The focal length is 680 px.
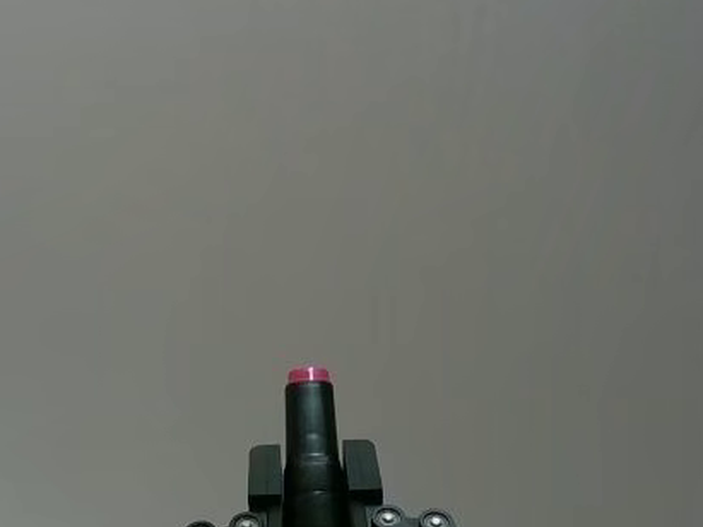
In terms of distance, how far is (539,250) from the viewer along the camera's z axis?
316 mm

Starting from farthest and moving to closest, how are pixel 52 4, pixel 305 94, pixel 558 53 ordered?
pixel 52 4
pixel 305 94
pixel 558 53

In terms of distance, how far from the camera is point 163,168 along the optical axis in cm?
36.2

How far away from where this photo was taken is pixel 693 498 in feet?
1.008

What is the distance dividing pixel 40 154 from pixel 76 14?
0.083 meters

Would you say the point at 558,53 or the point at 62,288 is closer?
the point at 558,53

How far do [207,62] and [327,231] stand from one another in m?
0.111

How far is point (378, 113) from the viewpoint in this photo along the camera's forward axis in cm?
33.1

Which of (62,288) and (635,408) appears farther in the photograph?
(62,288)

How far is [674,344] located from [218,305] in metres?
0.219

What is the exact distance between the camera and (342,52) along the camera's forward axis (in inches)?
13.11

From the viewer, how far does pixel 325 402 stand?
0.520ft

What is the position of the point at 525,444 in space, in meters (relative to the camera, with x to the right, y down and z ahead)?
(0.081, 0.085, 0.324)

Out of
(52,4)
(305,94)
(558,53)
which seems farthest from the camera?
(52,4)

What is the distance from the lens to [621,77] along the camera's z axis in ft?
0.993

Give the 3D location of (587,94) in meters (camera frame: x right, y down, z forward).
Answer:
(0.104, -0.075, 0.307)

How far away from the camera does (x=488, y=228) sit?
321 millimetres

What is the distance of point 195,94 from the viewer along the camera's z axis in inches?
13.95

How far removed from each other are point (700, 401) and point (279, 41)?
0.845 feet

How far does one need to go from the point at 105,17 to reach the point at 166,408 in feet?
0.726

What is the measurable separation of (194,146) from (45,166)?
0.320 feet

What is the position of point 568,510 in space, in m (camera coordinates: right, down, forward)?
(0.100, 0.115, 0.321)
